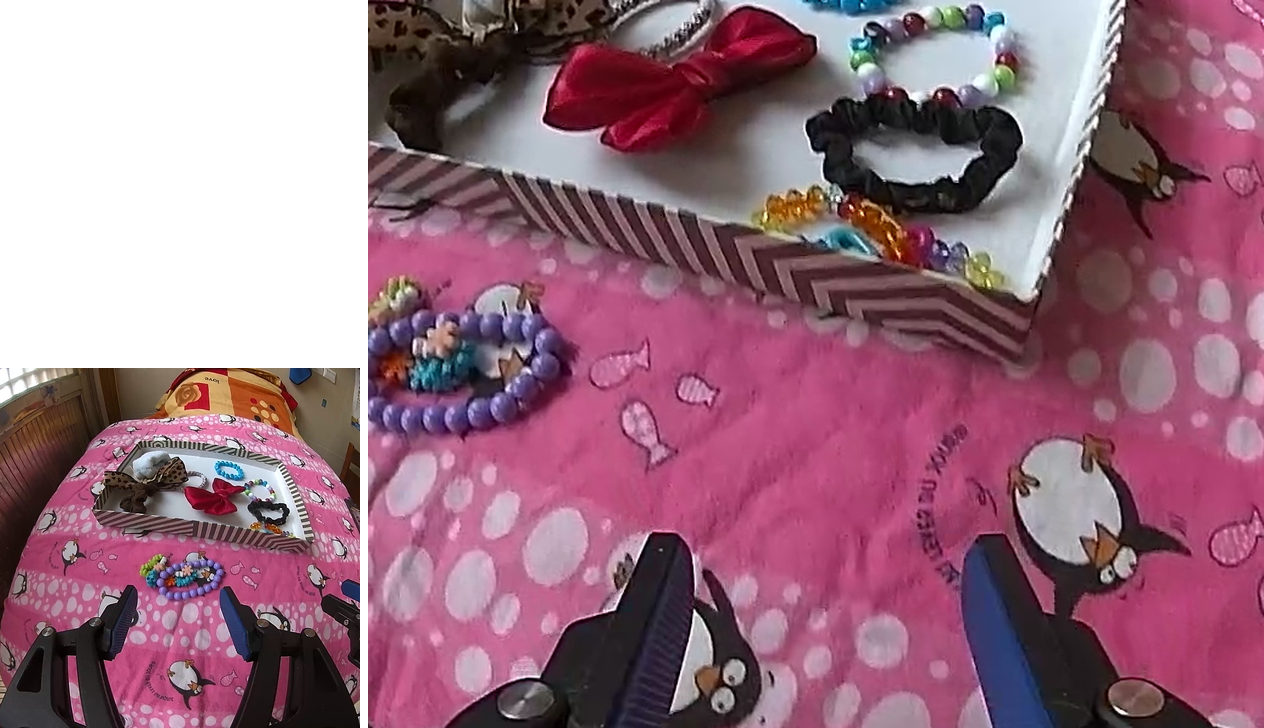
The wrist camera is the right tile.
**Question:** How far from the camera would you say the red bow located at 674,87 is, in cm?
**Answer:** about 26.5 centimeters

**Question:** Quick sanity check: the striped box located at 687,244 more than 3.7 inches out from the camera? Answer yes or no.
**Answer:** yes

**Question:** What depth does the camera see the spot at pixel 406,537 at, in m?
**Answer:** about 0.214 meters

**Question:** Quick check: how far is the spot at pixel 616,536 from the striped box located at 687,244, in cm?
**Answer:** about 9.1 centimeters

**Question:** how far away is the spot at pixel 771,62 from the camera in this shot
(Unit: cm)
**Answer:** about 26.8 centimeters

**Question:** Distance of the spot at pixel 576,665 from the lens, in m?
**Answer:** about 0.085 meters

